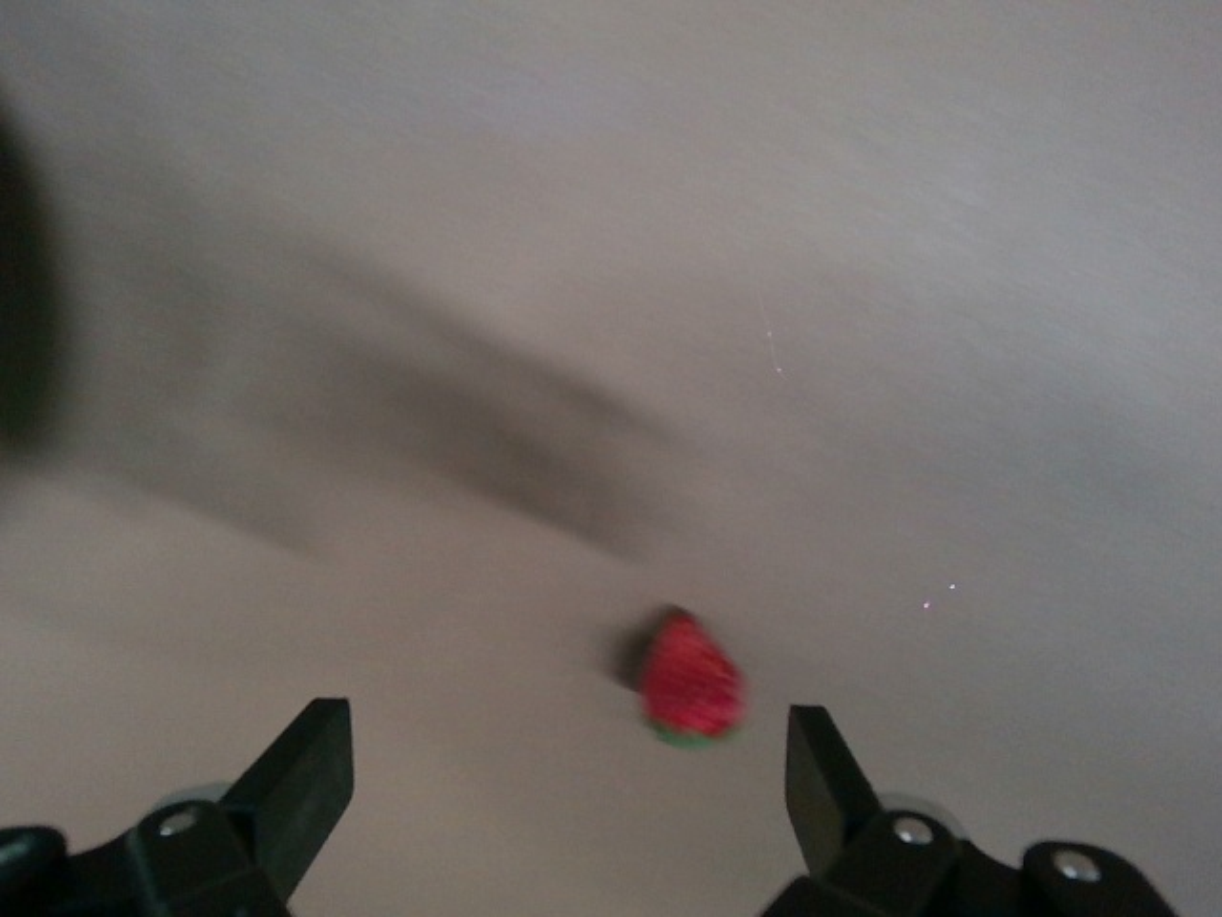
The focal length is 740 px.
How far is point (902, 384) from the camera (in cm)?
19.3
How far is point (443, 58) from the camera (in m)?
0.16
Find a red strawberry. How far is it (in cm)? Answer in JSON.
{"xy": [690, 682], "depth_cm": 21.6}
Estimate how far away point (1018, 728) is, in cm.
23.7
